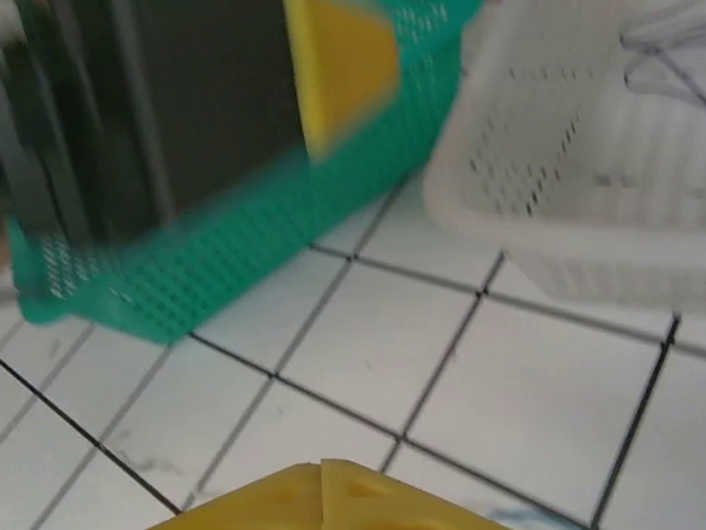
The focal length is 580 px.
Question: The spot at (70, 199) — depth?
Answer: 12.2 centimeters

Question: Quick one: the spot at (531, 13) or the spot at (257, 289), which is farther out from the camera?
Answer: the spot at (257, 289)

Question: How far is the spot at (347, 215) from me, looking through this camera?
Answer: 42.9 centimeters

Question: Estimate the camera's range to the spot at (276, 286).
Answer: 42.1 centimeters

